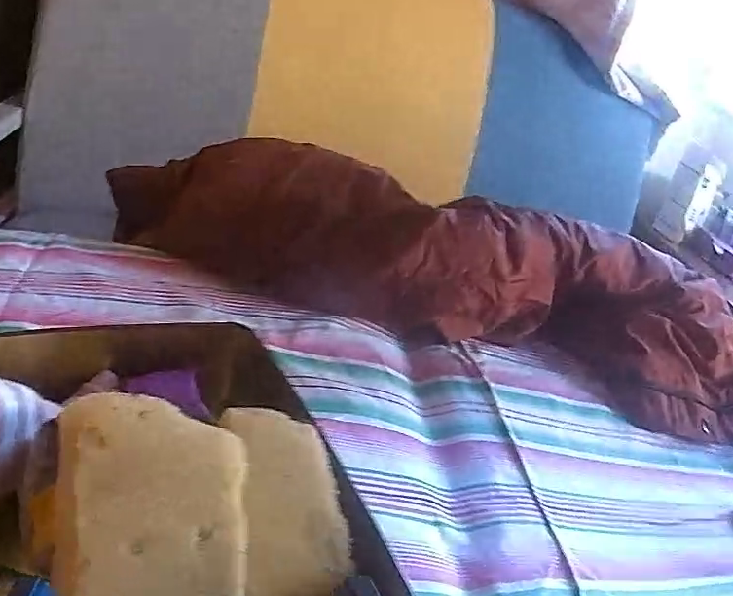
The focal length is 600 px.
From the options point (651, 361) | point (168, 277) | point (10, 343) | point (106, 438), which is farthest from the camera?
point (651, 361)

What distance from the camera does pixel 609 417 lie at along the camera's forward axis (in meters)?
0.483

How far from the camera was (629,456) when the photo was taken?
1.460 feet

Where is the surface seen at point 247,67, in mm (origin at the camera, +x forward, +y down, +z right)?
(903, -374, -165)

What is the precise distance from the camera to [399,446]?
1.146ft

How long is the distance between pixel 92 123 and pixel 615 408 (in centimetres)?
84.6

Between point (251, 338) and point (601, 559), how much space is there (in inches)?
9.71

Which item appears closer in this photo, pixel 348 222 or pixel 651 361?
pixel 348 222

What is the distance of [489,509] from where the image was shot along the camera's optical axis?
0.328m

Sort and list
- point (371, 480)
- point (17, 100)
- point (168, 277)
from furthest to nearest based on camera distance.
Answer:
point (17, 100) > point (168, 277) > point (371, 480)

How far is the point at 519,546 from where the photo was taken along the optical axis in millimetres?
307

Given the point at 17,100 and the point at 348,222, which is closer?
the point at 348,222

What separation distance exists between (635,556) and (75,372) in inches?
14.12

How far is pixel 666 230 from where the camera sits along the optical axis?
1.290 metres

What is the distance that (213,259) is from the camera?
45.4 cm

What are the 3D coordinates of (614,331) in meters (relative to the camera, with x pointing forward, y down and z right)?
(0.531, 0.020, 0.235)

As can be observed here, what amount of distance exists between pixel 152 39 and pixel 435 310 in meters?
0.705

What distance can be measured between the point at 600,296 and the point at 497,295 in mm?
146

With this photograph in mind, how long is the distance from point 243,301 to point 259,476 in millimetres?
240

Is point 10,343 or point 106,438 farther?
point 10,343

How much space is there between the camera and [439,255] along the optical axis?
1.392 feet

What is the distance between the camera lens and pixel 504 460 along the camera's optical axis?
369 mm

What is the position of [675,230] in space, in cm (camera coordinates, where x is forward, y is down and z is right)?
(127.3, -19.0, 73.2)
